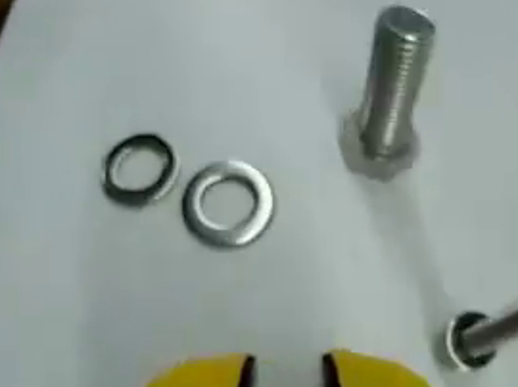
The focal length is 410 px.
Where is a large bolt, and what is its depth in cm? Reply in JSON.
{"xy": [376, 135], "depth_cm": 15.0}
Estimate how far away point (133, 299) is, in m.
0.14
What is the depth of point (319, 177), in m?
0.16
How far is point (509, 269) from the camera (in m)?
0.14
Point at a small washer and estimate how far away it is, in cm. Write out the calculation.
Location: (227, 236)
Endpoints: (183, 204), (273, 204)
Apparent size = 273 − 183 = 90 px
Real size ≈ 3.6 cm
Distance from the camera = focal length × real size / apparent size = 410 × 3.6 / 90 = 16.4 cm
